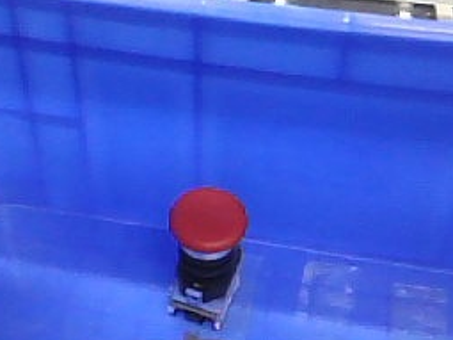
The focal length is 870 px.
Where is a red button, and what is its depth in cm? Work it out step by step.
Position in the image: (206, 216)
Endpoints: (169, 219), (247, 219)
Apparent size = 247 − 169 = 78 px
Actual size ≈ 3.8 cm
Depth = focal length × actual size ÷ apparent size = 870 × 3.8 ÷ 78 = 42.4 cm
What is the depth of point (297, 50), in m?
0.408
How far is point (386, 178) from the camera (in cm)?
45.2
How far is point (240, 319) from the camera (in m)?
0.477
